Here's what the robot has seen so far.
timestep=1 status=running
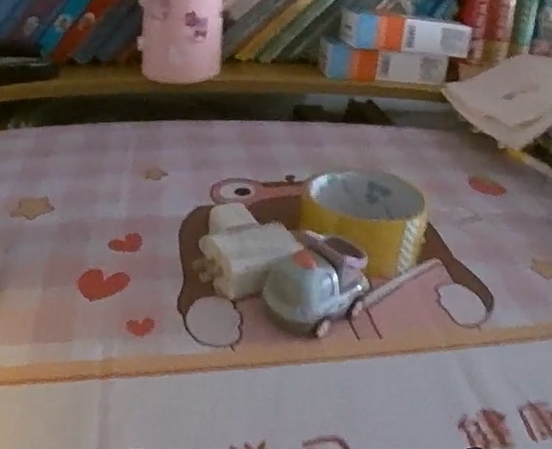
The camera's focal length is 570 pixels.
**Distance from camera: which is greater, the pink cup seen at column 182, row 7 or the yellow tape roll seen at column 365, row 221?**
pink cup

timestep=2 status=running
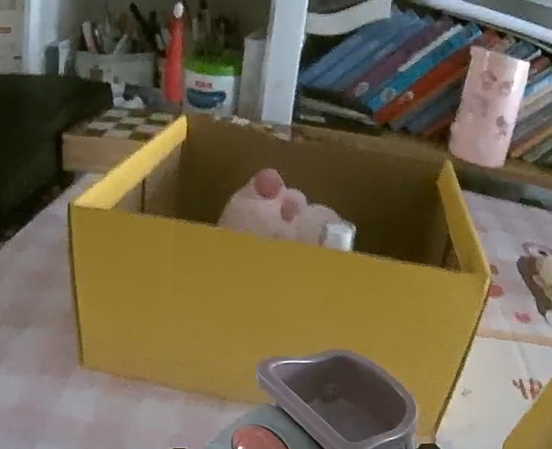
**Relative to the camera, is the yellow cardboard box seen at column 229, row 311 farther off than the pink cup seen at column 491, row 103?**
no

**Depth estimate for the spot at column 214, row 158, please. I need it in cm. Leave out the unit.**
51.3

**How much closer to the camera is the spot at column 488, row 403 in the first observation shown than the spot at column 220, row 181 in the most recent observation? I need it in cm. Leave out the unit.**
23.1

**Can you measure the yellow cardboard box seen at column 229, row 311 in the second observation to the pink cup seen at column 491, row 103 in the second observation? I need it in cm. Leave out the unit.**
57.9

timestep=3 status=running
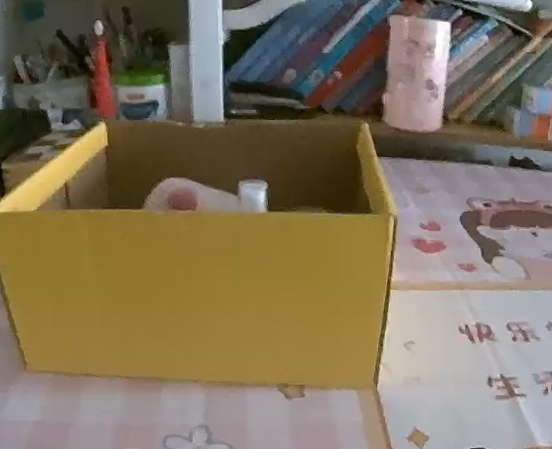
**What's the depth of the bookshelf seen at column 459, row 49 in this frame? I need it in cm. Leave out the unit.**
83.4

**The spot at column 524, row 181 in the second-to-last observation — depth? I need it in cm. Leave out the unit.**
80.1

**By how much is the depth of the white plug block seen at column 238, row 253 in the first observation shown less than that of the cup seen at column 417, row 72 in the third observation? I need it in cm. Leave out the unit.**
42.5

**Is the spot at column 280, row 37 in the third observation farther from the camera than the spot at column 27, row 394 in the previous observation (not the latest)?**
yes

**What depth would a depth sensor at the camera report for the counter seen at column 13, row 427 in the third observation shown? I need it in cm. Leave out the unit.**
31.2

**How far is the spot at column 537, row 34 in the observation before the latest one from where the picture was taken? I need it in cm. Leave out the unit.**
76.5

